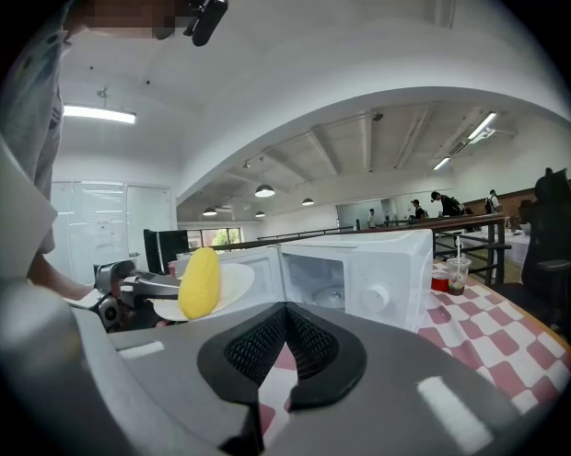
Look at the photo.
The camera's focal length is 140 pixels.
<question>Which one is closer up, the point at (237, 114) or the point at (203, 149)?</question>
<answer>The point at (237, 114)</answer>
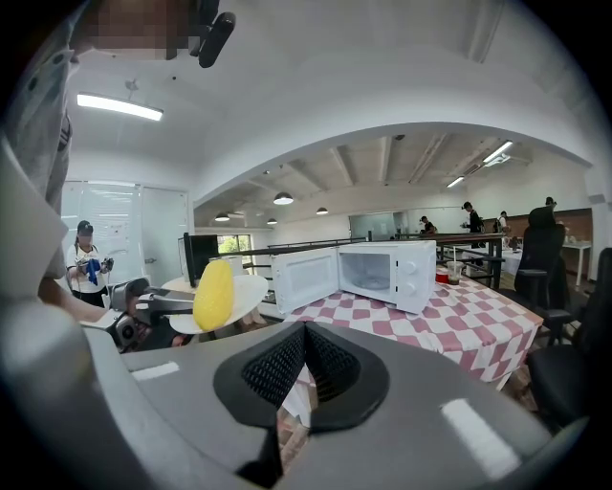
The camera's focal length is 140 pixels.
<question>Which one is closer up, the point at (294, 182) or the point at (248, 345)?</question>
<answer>The point at (248, 345)</answer>
